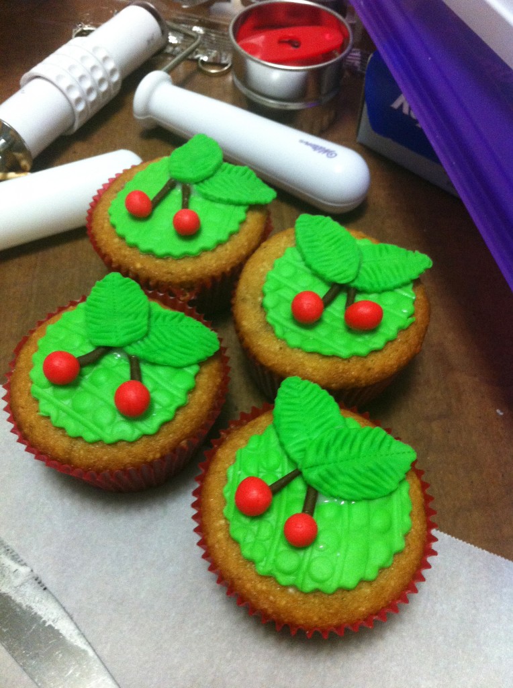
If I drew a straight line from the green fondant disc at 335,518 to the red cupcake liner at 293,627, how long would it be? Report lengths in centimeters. ~3.1 centimeters
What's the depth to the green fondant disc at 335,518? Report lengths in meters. ~0.216 meters
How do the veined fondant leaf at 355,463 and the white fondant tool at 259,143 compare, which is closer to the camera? the veined fondant leaf
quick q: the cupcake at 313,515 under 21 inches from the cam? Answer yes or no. yes
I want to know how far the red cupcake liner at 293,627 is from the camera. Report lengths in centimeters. ~21.4 centimeters
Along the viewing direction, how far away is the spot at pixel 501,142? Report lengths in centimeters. ~25.0 centimeters
